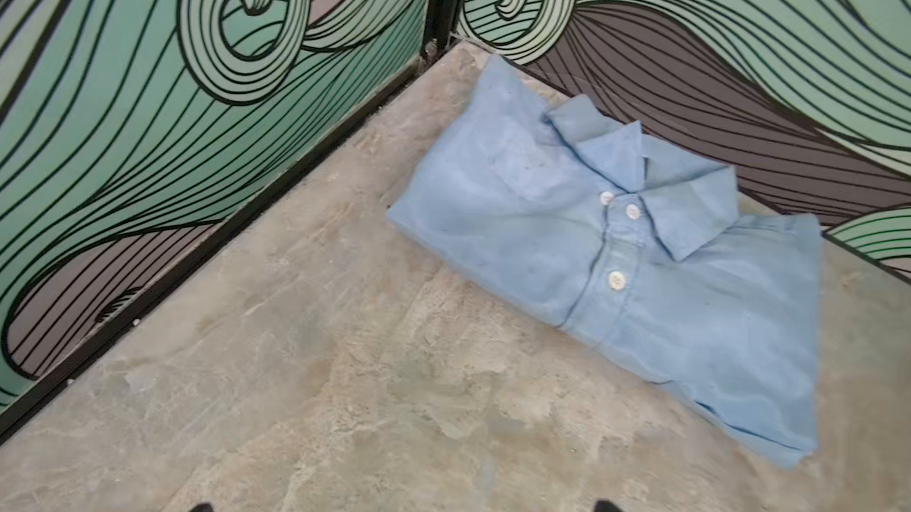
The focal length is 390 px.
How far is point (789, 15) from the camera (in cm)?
31.4
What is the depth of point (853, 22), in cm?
29.9
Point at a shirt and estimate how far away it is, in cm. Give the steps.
Position in the image: (635, 276)
Edge pixels: (446, 129), (817, 354)
Span in pixels = √((817 - 446)² + (354 - 129)²) = 434 px
Actual span ≈ 28.4 cm
Depth = focal length × actual span / span in pixels = 390 × 28.4 / 434 = 25.5 cm
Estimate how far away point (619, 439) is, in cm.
24.4
